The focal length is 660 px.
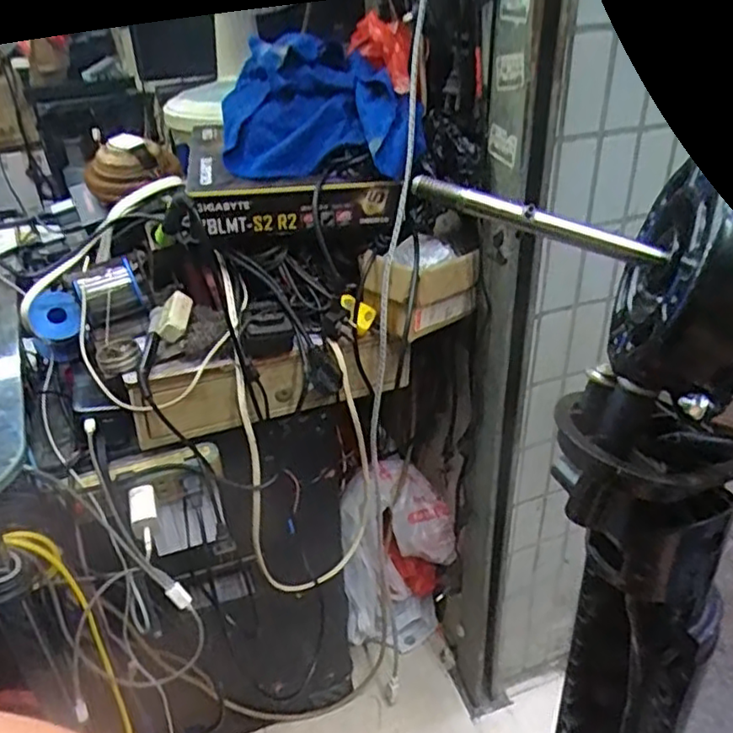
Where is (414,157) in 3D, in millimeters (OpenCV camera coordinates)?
(52, -225, 708)

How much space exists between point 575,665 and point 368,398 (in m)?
0.461

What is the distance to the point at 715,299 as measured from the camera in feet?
0.619

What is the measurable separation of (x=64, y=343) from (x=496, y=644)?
2.806 ft

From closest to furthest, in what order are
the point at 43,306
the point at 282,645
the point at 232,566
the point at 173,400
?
the point at 173,400
the point at 43,306
the point at 232,566
the point at 282,645

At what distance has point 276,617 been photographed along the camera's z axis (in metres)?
0.998

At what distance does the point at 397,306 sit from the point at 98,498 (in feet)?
1.298

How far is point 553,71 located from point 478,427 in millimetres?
456

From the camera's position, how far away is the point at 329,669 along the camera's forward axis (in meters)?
1.128

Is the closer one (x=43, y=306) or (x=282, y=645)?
(x=43, y=306)

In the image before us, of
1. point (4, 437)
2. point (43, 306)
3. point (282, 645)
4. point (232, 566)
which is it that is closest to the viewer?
point (4, 437)

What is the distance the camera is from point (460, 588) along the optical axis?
1.098 metres

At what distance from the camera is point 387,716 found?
1.157m

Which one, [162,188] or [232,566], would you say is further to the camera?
[232,566]

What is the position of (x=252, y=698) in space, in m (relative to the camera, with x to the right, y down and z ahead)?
(-0.181, 0.527, 1.047)

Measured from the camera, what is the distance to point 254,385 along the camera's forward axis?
0.726 m

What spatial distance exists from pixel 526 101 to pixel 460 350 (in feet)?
1.321

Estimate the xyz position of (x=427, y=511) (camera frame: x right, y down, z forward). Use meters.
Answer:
(0.099, 0.234, 1.064)

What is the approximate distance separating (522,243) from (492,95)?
0.150 meters

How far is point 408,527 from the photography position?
1068mm

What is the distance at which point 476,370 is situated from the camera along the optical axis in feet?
2.903

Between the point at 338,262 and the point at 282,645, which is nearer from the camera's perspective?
the point at 338,262

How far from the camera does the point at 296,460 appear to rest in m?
0.823
